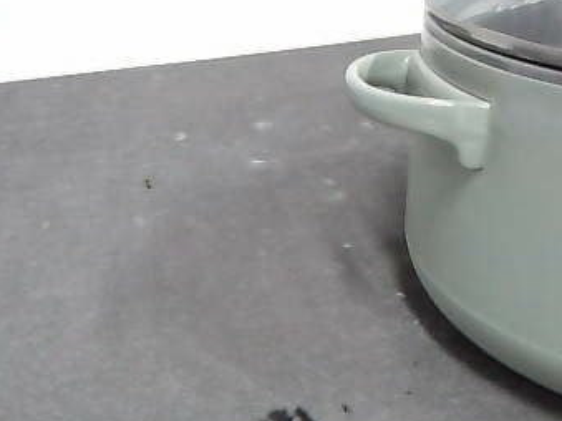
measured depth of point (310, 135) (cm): 57.8
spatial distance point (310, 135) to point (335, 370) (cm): 28.0
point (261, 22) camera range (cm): 78.0
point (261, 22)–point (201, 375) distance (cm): 52.0
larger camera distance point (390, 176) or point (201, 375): point (390, 176)
